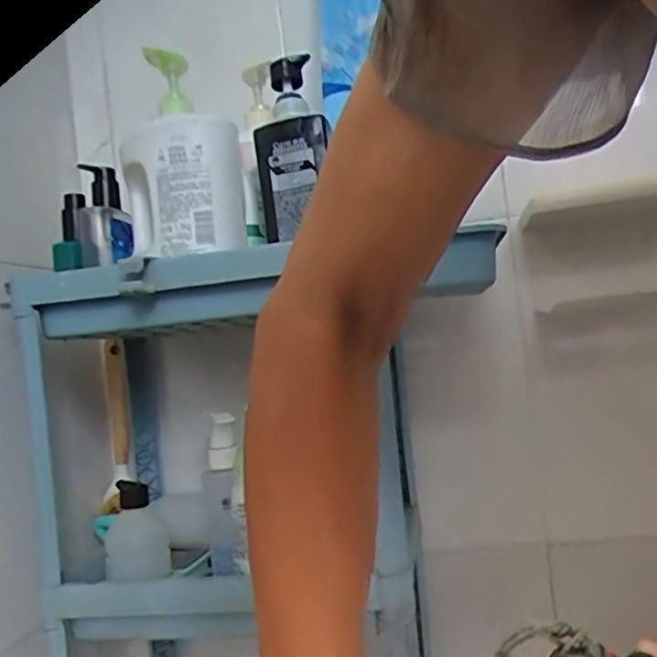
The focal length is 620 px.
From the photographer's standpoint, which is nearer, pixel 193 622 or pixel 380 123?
pixel 380 123

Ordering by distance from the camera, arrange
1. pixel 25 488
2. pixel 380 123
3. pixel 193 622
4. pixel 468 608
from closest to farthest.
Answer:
pixel 380 123 → pixel 193 622 → pixel 468 608 → pixel 25 488

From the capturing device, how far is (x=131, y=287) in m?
0.55

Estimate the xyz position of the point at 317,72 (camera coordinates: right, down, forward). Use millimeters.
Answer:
(-13, -301, 733)

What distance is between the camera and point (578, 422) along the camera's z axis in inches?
29.93

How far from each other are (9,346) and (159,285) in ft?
1.48

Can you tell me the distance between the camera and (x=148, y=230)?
0.62 meters

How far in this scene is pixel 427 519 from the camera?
0.73m

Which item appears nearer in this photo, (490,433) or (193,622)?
(193,622)

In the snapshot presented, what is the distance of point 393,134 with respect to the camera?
0.27 meters

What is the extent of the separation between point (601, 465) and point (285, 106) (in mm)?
559

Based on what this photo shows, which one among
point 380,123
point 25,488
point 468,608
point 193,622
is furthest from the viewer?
point 25,488

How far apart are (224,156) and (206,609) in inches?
17.52

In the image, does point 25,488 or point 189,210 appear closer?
point 189,210

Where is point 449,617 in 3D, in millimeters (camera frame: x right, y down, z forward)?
(142, 338, 728)

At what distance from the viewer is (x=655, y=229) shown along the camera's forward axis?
725mm

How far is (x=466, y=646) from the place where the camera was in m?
0.73

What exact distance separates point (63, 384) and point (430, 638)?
0.53m

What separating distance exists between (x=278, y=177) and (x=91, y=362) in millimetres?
380

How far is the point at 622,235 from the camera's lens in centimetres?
72.4

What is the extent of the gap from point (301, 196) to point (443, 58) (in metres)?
0.35

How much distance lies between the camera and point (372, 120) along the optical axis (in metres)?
0.28

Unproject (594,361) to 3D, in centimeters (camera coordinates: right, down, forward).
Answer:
(31.8, 4.0, 74.4)
